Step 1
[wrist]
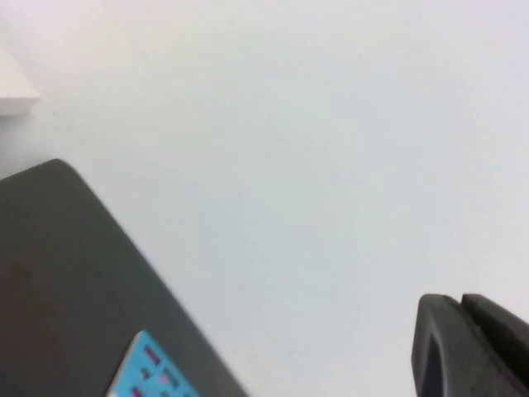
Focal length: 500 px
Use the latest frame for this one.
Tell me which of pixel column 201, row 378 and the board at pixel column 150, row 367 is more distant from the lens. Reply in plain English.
Between the board at pixel column 150, row 367 and pixel column 201, row 378, the one that lies farther from the camera is pixel column 201, row 378.
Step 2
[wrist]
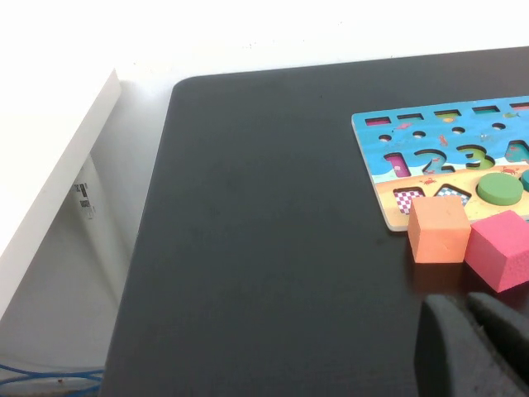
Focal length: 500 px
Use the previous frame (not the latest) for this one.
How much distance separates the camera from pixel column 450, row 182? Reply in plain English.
The distance from the camera to pixel column 450, row 182 is 61.1 cm.
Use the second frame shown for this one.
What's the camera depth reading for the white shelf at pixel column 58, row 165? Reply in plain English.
The camera sees the white shelf at pixel column 58, row 165 at a depth of 45.3 cm.
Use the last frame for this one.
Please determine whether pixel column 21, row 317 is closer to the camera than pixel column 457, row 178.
No.
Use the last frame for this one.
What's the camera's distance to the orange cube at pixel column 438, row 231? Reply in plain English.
The camera sees the orange cube at pixel column 438, row 231 at a depth of 35.2 cm.
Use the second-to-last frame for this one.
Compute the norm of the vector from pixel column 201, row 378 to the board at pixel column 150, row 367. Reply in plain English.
The Euclidean distance from pixel column 201, row 378 to the board at pixel column 150, row 367 measures 11.0 cm.
